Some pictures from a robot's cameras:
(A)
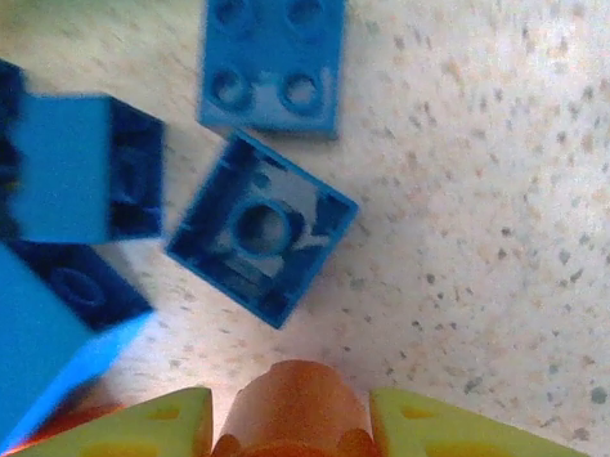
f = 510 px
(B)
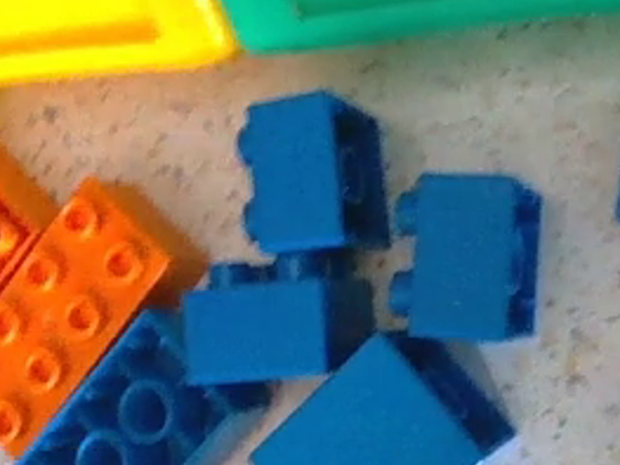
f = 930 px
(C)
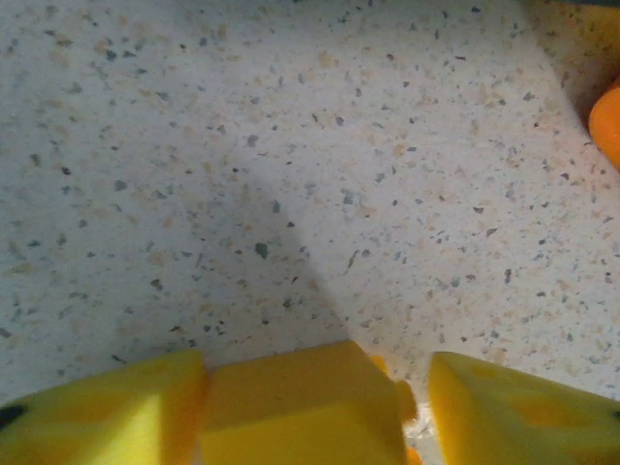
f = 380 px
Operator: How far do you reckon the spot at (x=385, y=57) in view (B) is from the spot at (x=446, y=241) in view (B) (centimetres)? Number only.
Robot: 6.0
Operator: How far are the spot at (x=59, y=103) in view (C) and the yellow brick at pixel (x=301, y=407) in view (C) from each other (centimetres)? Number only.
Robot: 9.0
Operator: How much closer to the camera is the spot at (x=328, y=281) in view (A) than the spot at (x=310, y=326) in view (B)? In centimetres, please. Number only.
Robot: 5.6
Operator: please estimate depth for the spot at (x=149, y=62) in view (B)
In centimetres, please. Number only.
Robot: 20.6
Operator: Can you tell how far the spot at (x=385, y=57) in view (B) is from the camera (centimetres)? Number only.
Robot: 21.6
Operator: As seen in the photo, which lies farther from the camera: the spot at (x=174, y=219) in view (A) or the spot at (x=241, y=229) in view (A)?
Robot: spot at (x=174, y=219) in view (A)
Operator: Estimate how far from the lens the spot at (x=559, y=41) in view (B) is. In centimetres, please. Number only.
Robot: 20.0
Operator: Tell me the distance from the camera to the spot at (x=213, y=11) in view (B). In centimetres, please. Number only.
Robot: 19.1
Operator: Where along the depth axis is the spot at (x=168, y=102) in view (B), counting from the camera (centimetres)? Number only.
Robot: 23.9
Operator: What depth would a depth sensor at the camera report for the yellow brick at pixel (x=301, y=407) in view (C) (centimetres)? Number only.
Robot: 6.8
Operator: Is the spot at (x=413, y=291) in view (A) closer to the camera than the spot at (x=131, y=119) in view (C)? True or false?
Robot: False.
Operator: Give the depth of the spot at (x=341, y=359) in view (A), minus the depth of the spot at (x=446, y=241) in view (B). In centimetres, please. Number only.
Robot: -4.6
